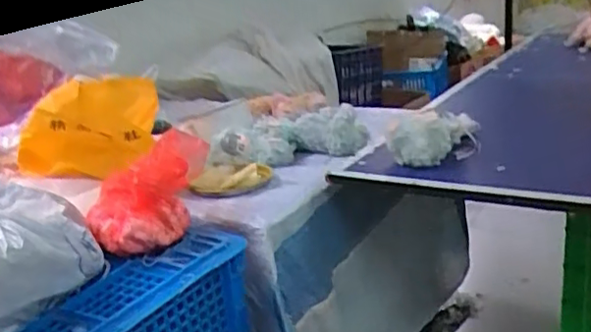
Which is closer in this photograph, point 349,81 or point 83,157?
point 83,157

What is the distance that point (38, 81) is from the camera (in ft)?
3.773

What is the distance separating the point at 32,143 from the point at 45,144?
0.98 inches

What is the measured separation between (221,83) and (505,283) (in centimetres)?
96.1

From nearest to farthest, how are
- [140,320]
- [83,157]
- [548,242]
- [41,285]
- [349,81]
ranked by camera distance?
1. [41,285]
2. [140,320]
3. [83,157]
4. [548,242]
5. [349,81]

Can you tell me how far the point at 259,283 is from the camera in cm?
82.0

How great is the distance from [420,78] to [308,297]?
2.021 meters

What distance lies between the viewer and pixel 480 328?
1424 millimetres

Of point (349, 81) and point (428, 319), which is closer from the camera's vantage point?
point (428, 319)

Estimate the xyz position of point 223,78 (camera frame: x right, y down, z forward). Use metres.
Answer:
(-0.167, -0.203, 1.414)

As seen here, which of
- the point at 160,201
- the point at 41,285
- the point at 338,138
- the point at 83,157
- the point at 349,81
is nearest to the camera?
the point at 41,285

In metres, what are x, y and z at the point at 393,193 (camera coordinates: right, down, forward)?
(0.140, 0.039, 0.877)

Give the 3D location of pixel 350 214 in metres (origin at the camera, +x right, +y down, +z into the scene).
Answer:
(0.087, 0.076, 0.961)

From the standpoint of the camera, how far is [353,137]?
1.058 m

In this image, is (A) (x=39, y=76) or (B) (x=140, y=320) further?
(A) (x=39, y=76)

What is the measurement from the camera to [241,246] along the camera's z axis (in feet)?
2.590

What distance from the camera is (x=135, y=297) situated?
2.268 feet

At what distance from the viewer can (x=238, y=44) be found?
1.556 metres

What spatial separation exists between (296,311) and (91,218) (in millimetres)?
309

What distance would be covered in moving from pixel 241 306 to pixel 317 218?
0.633 ft

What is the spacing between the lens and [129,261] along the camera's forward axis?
0.761 metres

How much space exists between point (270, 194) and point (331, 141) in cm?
21.5

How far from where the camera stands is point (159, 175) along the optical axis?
754 mm
